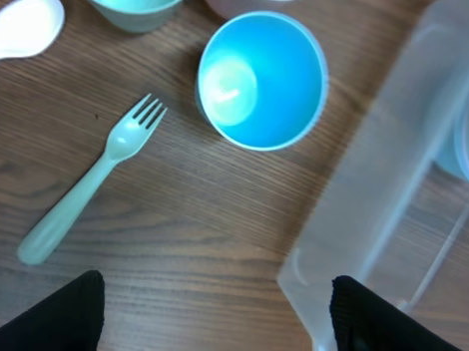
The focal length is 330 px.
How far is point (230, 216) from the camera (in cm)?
28.4
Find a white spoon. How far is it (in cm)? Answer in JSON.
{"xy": [25, 28], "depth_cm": 22.0}
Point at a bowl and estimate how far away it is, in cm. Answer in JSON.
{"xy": [262, 73], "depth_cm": 24.8}
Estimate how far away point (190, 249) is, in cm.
28.0
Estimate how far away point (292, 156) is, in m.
0.286
